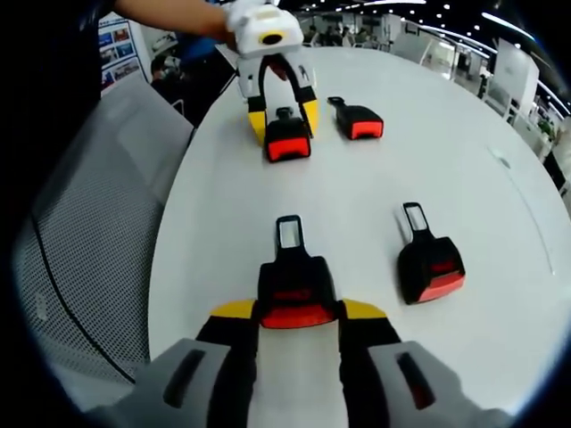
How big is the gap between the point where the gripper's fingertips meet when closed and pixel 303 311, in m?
0.02

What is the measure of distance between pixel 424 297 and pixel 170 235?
23.8cm

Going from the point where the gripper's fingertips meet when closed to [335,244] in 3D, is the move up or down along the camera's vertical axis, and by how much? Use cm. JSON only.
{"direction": "up", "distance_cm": 4.0}

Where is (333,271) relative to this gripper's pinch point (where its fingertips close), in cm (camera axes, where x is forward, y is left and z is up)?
(1.1, -2.6, 2.1)

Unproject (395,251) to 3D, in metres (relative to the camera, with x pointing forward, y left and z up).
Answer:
(0.138, -0.084, -0.027)

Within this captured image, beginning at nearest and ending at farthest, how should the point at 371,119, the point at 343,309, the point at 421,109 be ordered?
the point at 343,309, the point at 371,119, the point at 421,109

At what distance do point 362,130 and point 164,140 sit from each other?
314 millimetres

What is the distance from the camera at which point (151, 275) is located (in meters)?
0.15

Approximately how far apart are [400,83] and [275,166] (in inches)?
20.49

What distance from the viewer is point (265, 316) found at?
0.344ft

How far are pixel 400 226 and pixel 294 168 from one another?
126 mm

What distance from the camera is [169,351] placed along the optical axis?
0.149 feet

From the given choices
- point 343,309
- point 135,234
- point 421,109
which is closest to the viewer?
point 343,309

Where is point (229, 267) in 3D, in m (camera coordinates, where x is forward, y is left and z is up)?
(0.148, 0.053, -0.042)

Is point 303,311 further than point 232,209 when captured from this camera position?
No

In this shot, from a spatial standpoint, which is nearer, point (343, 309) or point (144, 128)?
point (343, 309)

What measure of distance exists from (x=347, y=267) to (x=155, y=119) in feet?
1.20

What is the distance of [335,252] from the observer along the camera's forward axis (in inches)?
5.70

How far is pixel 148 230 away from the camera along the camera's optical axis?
0.18 m

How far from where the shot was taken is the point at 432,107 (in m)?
0.29

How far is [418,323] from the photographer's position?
102mm

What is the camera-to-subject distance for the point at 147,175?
8.23 inches

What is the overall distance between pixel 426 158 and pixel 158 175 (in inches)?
15.13

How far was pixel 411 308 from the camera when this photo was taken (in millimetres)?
110

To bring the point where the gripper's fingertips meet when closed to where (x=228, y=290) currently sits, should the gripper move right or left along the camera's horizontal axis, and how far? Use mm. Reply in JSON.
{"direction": "left", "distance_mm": 56}

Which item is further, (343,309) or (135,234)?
(135,234)

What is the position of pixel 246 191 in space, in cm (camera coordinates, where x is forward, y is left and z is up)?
(19.3, 4.9, 2.9)
